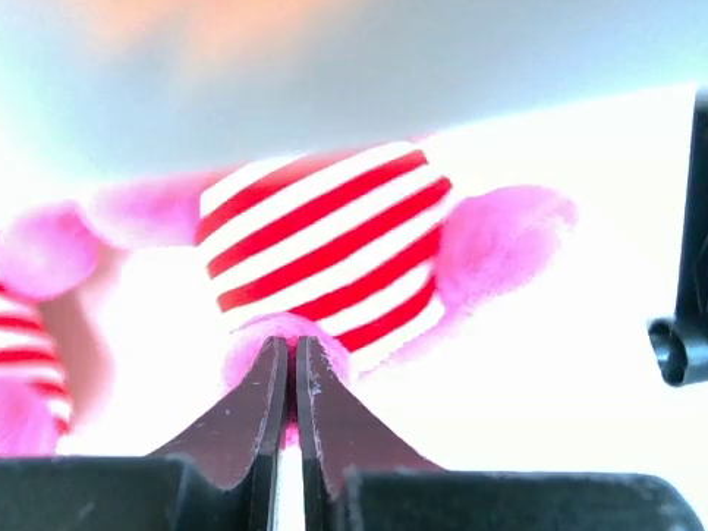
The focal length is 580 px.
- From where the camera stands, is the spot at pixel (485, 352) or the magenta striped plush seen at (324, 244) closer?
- The nearer one is the magenta striped plush seen at (324, 244).
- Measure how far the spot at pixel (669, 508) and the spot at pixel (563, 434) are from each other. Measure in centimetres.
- Roughly 20.3cm.
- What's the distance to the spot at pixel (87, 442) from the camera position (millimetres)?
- 204mm.
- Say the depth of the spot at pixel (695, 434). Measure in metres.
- Roughly 0.219m from the viewpoint.
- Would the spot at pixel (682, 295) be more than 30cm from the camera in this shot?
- no
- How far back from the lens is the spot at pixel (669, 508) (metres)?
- About 0.034m.
